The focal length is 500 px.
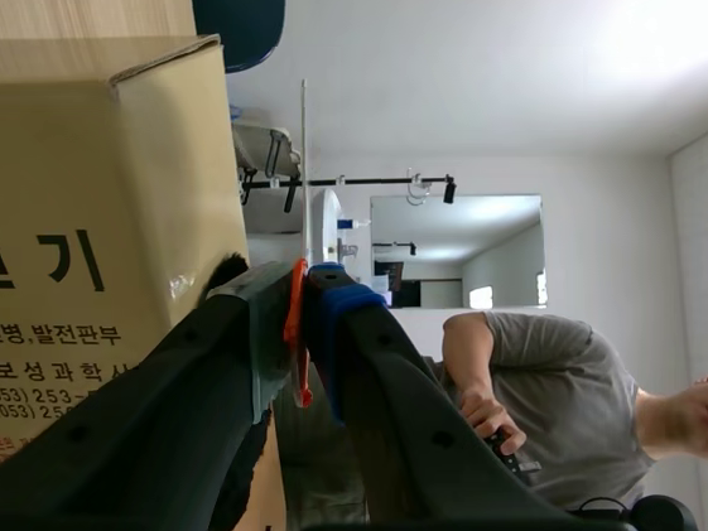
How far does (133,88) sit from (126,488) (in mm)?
104

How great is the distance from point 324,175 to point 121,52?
249.0 centimetres

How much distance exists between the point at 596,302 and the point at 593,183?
0.602m

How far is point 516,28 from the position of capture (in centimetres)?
154.0

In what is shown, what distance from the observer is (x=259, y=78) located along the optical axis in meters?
1.837

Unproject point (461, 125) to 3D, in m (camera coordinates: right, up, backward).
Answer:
(0.479, 0.628, -2.214)

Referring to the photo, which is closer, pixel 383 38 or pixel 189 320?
pixel 189 320

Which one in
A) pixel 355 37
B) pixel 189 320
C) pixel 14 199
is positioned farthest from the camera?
pixel 355 37

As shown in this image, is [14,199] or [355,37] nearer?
[14,199]

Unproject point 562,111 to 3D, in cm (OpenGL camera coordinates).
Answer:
(87.2, 64.6, -206.6)

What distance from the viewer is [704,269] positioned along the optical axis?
2251 millimetres

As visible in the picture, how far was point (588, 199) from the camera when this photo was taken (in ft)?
8.203

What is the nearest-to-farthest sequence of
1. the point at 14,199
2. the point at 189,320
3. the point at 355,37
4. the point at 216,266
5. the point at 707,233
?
the point at 189,320, the point at 14,199, the point at 216,266, the point at 355,37, the point at 707,233

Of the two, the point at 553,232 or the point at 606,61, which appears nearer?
the point at 606,61

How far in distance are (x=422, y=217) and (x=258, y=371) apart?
281.5 centimetres

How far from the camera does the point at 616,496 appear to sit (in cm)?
92.0

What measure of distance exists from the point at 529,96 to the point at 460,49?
45.1 centimetres

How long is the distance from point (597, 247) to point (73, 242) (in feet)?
8.764

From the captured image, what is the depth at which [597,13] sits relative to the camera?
1.463 m

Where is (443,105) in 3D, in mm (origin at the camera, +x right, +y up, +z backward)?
(370, 663, -2041)

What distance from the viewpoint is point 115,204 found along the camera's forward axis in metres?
0.133

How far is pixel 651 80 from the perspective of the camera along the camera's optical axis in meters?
1.813

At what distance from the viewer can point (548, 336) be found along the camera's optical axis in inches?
36.10
